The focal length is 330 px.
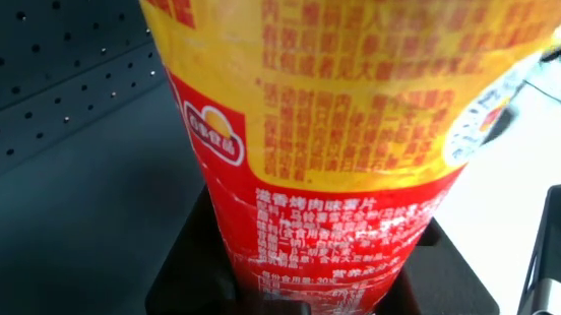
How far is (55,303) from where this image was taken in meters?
0.20

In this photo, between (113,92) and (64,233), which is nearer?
(64,233)

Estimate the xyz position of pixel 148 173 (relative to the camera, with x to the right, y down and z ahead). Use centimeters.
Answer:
(-11.2, 1.3, 28.0)

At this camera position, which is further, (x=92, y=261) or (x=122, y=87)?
(x=122, y=87)

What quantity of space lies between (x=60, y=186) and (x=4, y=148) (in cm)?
4.7

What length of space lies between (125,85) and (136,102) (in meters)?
0.02

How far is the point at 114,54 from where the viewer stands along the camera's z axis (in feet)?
0.94

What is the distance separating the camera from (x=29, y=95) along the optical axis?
0.794 ft

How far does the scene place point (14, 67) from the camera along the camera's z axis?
0.22m

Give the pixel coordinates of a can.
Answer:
[336,126]

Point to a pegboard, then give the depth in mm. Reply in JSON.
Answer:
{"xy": [41, 44], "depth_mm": 230}

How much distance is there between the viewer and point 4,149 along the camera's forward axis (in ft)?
0.80

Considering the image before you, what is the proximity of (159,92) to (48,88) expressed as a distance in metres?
0.11

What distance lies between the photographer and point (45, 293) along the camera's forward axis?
0.668 feet

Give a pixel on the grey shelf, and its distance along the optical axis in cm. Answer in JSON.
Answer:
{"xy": [61, 197], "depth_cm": 24.7}

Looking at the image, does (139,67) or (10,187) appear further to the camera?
(139,67)

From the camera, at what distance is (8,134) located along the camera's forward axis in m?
0.24

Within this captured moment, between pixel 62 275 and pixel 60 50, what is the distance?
0.533ft

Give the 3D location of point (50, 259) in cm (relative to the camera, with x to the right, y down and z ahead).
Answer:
(-15.5, 6.9, 21.7)

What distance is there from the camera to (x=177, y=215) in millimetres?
261
